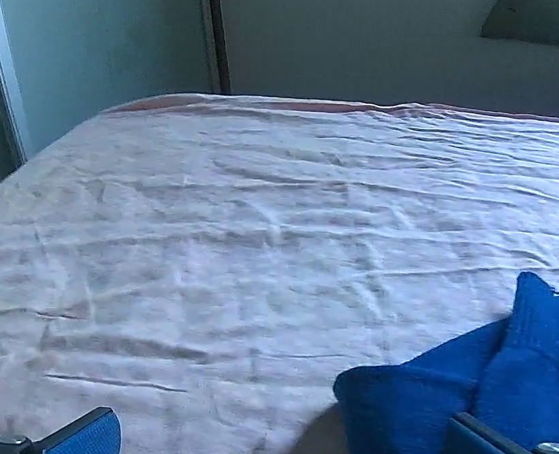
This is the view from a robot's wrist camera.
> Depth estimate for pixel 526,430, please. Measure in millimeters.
approx. 137 mm
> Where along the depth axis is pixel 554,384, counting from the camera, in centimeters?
approx. 16.3 cm
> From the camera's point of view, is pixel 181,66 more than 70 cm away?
yep
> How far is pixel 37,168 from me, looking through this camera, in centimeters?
approx. 45.6 cm
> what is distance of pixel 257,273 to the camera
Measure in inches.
approx. 10.7 in
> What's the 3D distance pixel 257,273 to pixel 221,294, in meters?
approx. 0.025 m
